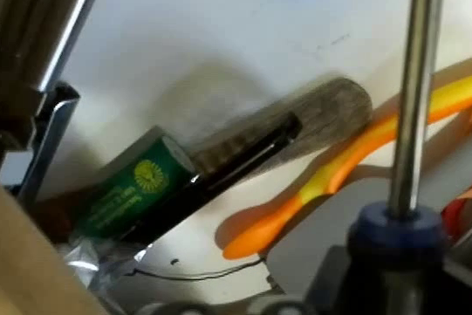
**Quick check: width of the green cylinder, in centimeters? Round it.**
It measures about 2 cm.

